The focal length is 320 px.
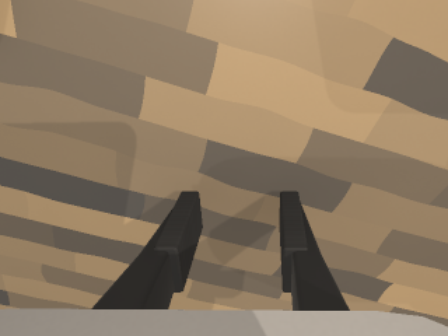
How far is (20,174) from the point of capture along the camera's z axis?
0.126 meters

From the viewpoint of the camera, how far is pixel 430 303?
0.139m

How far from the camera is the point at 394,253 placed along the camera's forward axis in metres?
0.123

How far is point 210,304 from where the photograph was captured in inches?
6.44

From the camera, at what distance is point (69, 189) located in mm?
127

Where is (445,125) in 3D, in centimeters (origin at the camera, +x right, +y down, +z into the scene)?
(6.5, -1.3, 8.7)

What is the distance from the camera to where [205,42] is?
8.5 cm

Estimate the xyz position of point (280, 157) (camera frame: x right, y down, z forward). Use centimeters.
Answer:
(1.9, -0.4, 10.3)

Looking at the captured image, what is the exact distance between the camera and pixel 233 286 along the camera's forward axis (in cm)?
15.2

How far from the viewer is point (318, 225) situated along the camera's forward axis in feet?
0.393

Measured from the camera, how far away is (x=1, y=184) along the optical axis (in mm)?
131

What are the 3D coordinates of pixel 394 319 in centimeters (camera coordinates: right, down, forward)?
(2.1, 1.9, 3.8)
